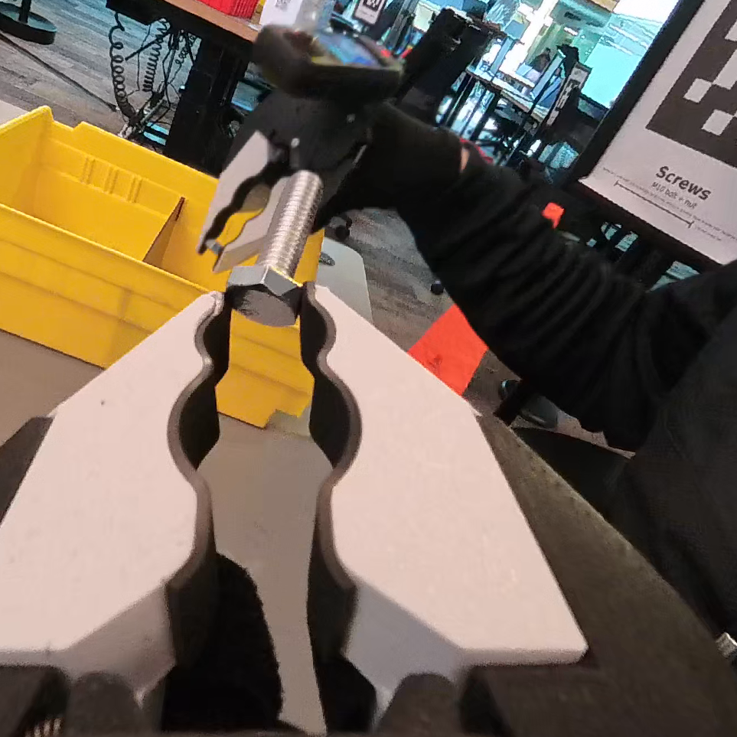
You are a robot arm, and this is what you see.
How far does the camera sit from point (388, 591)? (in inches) 2.8 in
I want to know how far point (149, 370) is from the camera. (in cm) 9.9 cm
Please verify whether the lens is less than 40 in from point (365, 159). yes
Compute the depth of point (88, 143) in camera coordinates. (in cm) 52.3 cm
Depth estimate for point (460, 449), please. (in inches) 3.6 in
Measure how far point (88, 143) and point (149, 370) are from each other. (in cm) 52.1 cm
